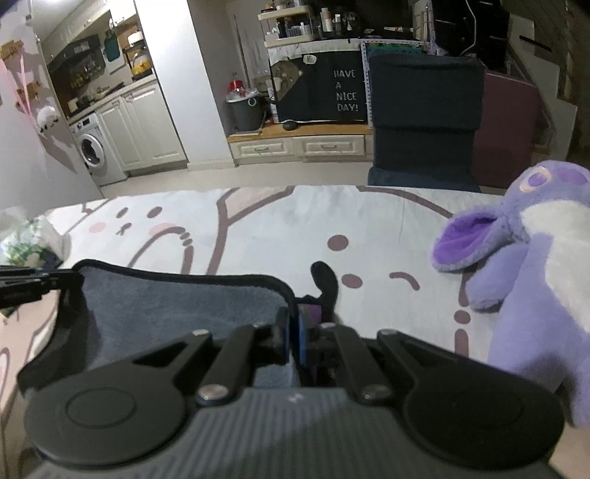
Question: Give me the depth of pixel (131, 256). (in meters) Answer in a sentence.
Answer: Measured from the camera, pixel (131, 256) is 0.293 meters away.

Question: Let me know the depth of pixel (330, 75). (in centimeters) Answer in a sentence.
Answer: Pixel (330, 75) is at a depth of 145.9 centimeters.

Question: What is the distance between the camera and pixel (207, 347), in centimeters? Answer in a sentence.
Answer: Pixel (207, 347) sits 8.1 centimeters from the camera.

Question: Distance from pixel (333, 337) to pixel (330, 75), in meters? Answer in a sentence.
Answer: A string stretched from pixel (330, 75) to pixel (333, 337) would measure 1.783 meters.

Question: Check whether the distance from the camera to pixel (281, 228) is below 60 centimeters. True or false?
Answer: true

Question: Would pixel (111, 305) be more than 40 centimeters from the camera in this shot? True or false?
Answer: false

